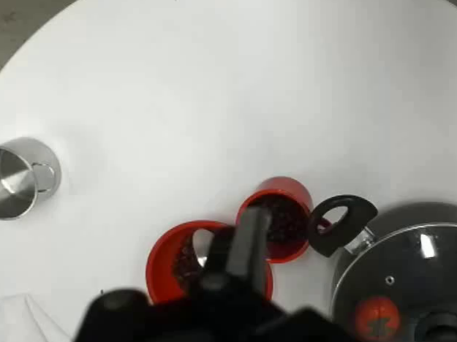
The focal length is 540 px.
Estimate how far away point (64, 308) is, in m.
0.776
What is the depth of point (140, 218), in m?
0.726
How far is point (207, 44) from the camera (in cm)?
65.6
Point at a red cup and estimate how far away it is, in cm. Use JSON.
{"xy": [281, 194], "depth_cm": 60.7}
